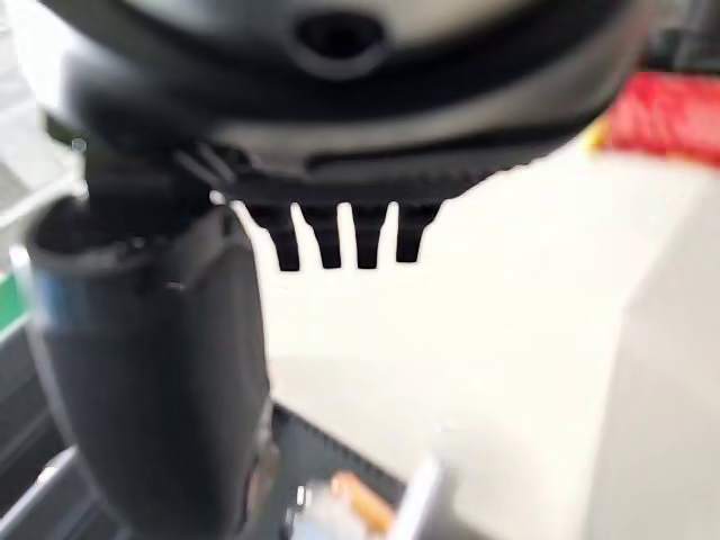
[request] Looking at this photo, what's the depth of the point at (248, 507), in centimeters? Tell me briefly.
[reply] The camera is separated from the point at (248, 507) by 7.4 cm.
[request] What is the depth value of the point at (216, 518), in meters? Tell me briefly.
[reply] Relative to the camera, the point at (216, 518) sits at a depth of 0.065 m.
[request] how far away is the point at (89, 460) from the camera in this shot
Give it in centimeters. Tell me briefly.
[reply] The estimated depth of the point at (89, 460) from the camera is 5.7 cm.
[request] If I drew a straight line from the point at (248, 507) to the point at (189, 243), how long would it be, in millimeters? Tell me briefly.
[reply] The point at (248, 507) and the point at (189, 243) sit about 59 mm from each other.
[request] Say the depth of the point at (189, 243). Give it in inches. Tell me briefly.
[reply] The point at (189, 243) has a depth from the camera of 2.2 in.
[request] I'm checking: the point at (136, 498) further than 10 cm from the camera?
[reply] No
